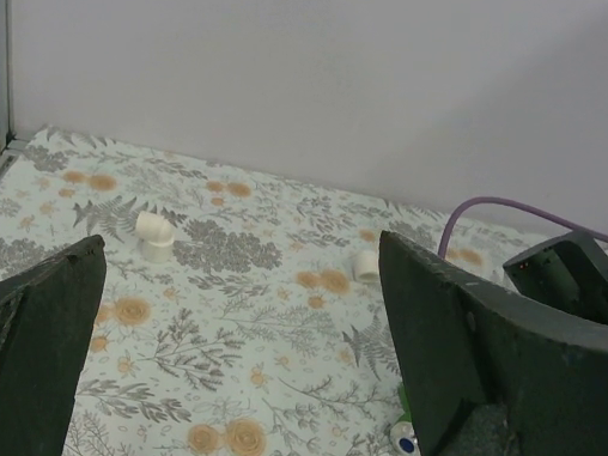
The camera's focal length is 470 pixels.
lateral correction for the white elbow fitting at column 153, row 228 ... Left.
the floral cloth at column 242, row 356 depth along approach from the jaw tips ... 110 mm.
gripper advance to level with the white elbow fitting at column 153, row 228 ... 249 mm.
